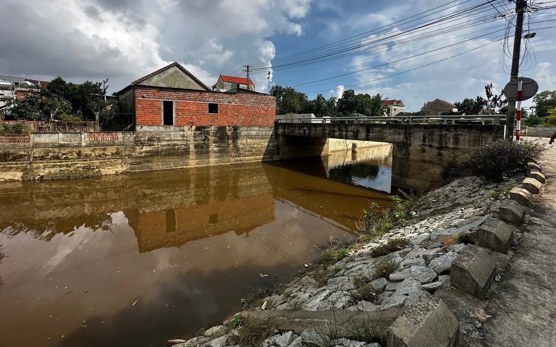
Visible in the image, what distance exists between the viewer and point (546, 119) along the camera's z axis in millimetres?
24797

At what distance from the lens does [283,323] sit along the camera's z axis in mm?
2955

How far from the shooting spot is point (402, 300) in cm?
262

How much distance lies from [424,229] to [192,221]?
6.93 m

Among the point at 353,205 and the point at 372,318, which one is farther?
the point at 353,205

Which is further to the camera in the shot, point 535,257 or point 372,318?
point 535,257

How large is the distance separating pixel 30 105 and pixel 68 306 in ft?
67.6

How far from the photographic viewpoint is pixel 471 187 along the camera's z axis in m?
6.97

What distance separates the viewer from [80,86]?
23.4 m

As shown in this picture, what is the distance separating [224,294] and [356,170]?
14.4 meters

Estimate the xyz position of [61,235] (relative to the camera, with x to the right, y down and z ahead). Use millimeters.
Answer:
(-6539, 1858, 7609)

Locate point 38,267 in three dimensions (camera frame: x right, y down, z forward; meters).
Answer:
(-5.60, 2.19, 5.89)

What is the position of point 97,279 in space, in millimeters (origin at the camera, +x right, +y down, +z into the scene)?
(-3908, 2287, 5449)

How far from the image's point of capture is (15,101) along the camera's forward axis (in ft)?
60.4

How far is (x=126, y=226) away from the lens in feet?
27.2

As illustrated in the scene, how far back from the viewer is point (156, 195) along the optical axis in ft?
37.7

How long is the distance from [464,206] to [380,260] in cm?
316

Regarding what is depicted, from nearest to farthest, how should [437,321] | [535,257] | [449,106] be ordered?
[437,321], [535,257], [449,106]

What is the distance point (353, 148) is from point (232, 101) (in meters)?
15.5

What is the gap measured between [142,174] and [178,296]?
1211 cm

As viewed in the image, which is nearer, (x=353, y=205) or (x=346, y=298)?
(x=346, y=298)

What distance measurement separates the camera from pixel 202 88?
944 inches

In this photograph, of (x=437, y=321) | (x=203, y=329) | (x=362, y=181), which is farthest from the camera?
(x=362, y=181)
